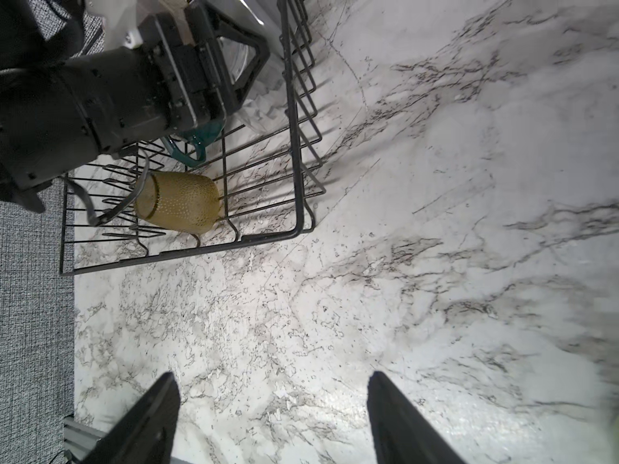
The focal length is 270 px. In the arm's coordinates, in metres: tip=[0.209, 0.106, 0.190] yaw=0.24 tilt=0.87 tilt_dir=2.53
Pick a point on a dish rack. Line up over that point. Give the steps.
Dish rack: pixel (258, 168)
Spot straight below the gripper: (395, 322)
Error right in the picture: about -0.150 m
Error up in the picture: about 0.164 m
Picture right, in the arm's axes = (cos(yaw), sin(yaw)) = (cos(0.24), sin(0.24)) = (0.971, 0.238)
Picture up, in the arm's axes = (-sin(yaw), cos(yaw)) = (-0.238, 0.971)
Move = error right * picture right + error up * picture up = -0.150 * (0.971, 0.238) + 0.164 * (-0.238, 0.971) = (-0.185, 0.124) m
Target = tip + move = (0.209, 0.106) + (-0.185, 0.124) = (0.024, 0.230) m
Distance to move = sqrt((-0.185)^2 + 0.124^2) = 0.223 m
Already lined up (within 0.02 m)? 0.223 >= 0.02, so no
